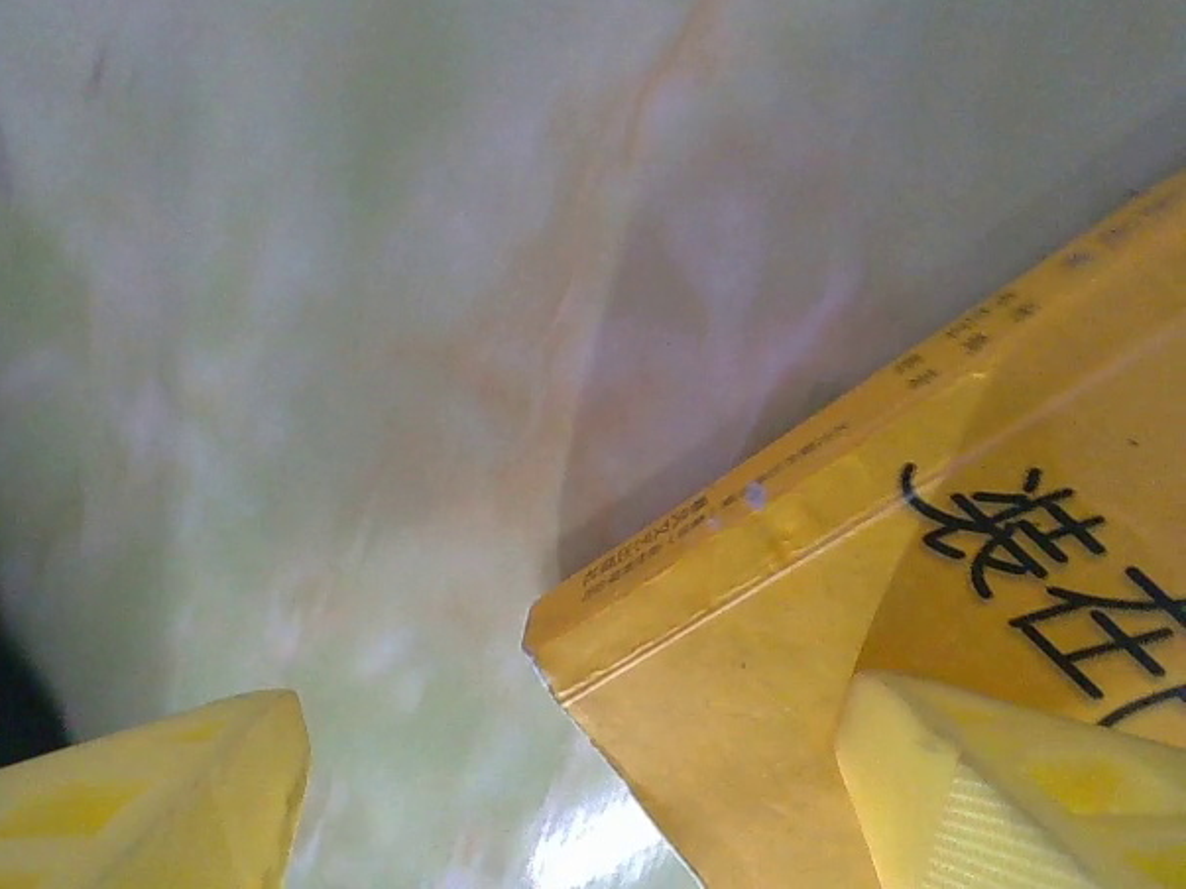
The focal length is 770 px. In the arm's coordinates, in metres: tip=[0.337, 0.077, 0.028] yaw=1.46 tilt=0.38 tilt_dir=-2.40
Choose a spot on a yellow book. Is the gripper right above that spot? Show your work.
Yellow book: pixel (970, 526)
Going straight down, the gripper lands at: (579, 713)
Gap right in the picture: about 0.042 m
Gap up in the picture: about 0.026 m
Picture right, in the arm's axes = (cos(yaw), sin(yaw)) = (cos(1.46), sin(1.46)) = (0.111, 0.994)
Picture up, in the arm's axes = (-sin(yaw), cos(yaw)) = (-0.994, 0.111)
Move = gap right * picture right + gap up * picture up = 0.042 * (0.111, 0.994) + 0.026 * (-0.994, 0.111) = (-0.021, 0.045) m
New position = tip + move = (0.337, 0.077) + (-0.021, 0.045) = (0.316, 0.122) m
Length of the move = sqrt((-0.021)^2 + 0.045^2) = 0.050 m
Lined up (within 0.02 m)? 0.050 >= 0.02, so no
